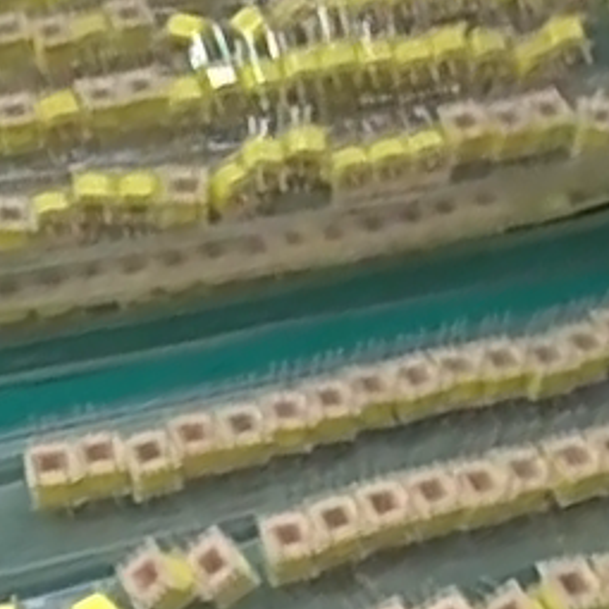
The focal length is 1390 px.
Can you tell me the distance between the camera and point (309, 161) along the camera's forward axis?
16.96 inches

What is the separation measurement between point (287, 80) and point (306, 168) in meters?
0.04

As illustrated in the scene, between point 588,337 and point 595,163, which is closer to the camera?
point 588,337

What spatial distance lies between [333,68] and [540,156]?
0.242ft

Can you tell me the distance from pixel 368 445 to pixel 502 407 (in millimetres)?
41

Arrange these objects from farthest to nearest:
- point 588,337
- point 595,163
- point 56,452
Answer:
point 595,163, point 588,337, point 56,452

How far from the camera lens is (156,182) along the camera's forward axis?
1.350 ft

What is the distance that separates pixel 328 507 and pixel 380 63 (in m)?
0.17

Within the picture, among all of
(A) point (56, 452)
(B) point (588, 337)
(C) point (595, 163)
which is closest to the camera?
(A) point (56, 452)

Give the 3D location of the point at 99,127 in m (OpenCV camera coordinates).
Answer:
(-0.064, -0.055, 0.437)

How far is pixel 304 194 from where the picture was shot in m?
0.43

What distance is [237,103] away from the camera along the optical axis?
17.75 inches

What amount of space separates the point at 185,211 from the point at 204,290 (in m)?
0.03

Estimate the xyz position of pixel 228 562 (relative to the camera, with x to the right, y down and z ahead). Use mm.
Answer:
(-19, 65, 344)

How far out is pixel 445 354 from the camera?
1.327ft

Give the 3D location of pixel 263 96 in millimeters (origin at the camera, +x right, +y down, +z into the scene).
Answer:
(-13, -66, 453)

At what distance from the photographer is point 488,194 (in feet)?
1.54

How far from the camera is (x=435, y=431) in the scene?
1.340 feet

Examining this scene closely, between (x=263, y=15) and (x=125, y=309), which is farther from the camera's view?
(x=263, y=15)

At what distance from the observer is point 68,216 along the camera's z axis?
401mm

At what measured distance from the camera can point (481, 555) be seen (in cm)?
37.7

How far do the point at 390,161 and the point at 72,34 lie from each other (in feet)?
0.37
